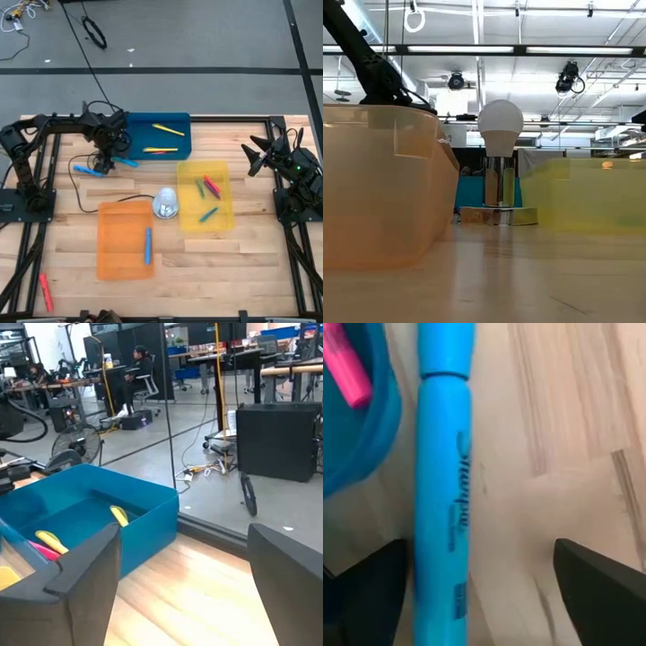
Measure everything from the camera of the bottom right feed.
In camera coordinates, the light blue marker at (444, 518) has a depth of 0.086 metres.
To line the gripper up with the light blue marker at (444, 518) in its own frame, it must move 0.021 metres up.
The light blue marker at (444, 518) is positioned to the gripper's left.
